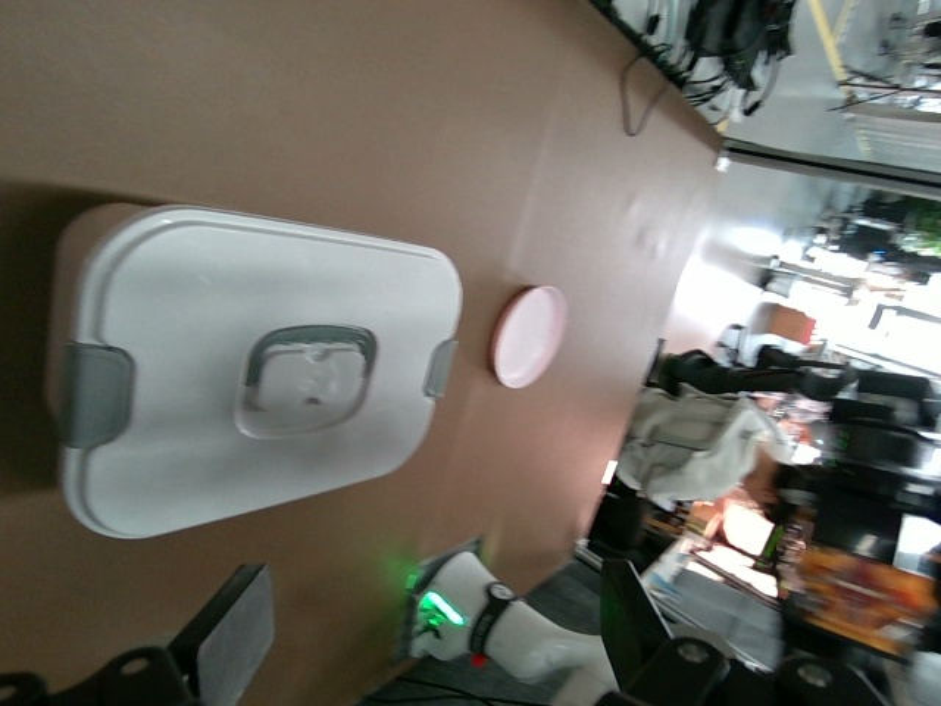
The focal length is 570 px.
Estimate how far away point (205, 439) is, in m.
0.407
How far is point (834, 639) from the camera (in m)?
0.331
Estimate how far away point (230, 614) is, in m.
0.125
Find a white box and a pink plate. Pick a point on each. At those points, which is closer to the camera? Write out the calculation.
White box: pixel (256, 368), depth: about 41.7 cm
Pink plate: pixel (527, 337), depth: about 98.0 cm
Compare the depths: 41.7 < 98.0
Closer to the camera: white box
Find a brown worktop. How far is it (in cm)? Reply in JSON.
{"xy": [366, 118], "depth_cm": 59.2}
